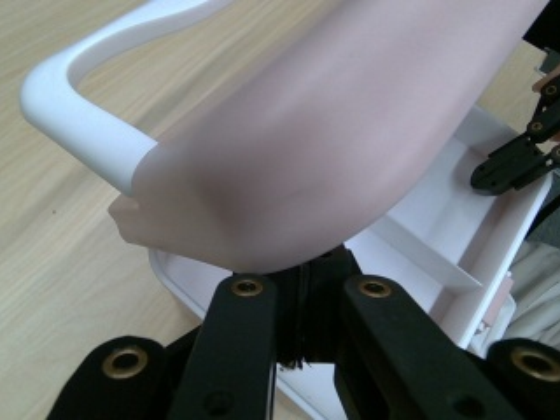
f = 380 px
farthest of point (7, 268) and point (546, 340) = point (546, 340)
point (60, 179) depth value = 33 centimeters
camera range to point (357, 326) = 7 centimeters
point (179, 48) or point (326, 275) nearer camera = point (326, 275)
